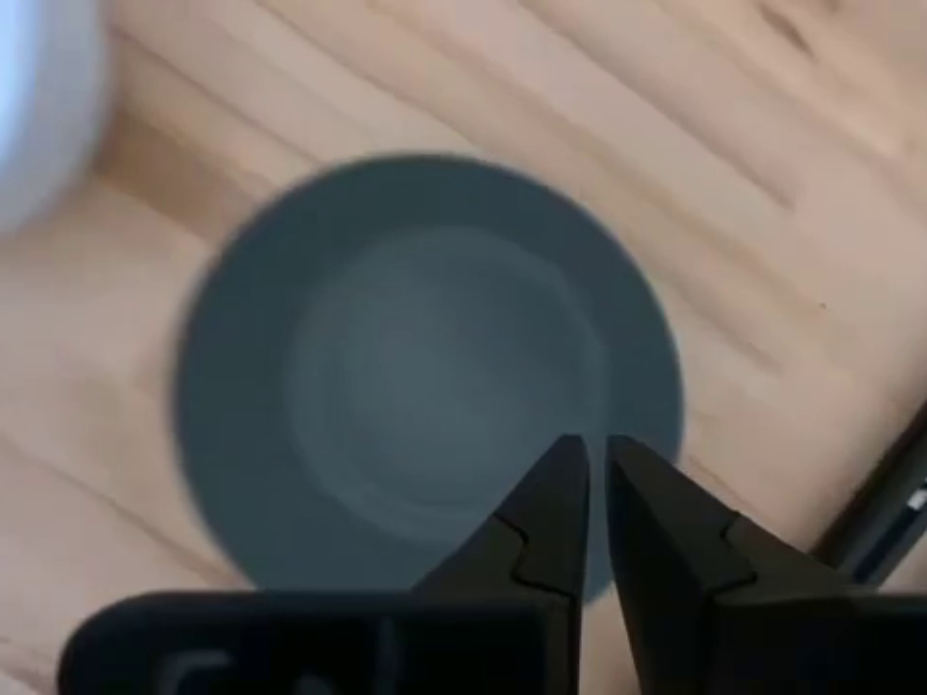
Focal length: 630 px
Based on the image, should the gripper go right or left to steer clear of the dark grey bowl located at 429,329? -> right
one word, left or right: which side of the white bowl located at 18,49 is the dark grey bowl located at 429,329 on in the picture? -> right
which way does the white bowl located at 18,49 move in the image to get to the dark grey bowl located at 429,329, up or down? -> down
Would the gripper's fingertips be past the dark grey bowl located at 429,329 after a 60 mm push forward? Write 1 for yes and 0 for no. -> 0
